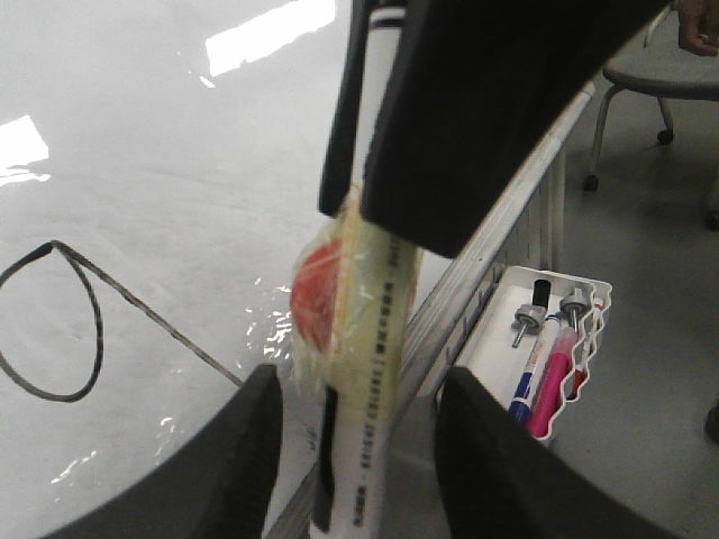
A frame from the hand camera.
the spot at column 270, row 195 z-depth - 0.274 meters
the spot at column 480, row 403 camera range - 0.097 meters
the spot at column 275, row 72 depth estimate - 0.318 meters
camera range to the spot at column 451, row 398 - 0.103 meters
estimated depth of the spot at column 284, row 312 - 0.247 meters
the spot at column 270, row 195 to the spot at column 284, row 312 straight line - 0.062 meters
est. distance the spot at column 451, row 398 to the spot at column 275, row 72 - 0.259 meters
